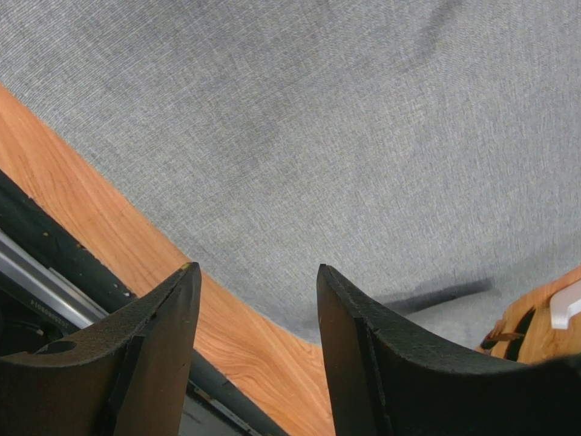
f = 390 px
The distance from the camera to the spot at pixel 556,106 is 28.5 centimetres.
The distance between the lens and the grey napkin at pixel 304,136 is 23.5 centimetres.
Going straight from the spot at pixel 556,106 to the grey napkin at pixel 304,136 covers 18.5 centimetres.
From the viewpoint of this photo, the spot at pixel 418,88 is 24.1 centimetres away.
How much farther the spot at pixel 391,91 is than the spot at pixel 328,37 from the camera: 3.2 centimetres.
